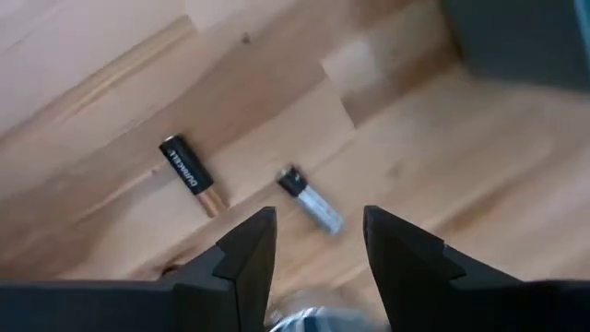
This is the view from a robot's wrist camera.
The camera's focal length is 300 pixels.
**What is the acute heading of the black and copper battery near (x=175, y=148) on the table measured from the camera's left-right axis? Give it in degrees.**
approximately 64°

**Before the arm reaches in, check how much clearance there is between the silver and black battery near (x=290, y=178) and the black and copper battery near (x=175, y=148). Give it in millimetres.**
approximately 36 mm

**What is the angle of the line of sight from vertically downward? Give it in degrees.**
approximately 17°

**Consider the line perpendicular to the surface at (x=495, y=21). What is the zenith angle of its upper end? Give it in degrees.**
approximately 78°

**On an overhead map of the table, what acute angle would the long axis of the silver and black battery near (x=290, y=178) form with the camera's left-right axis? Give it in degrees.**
approximately 48°

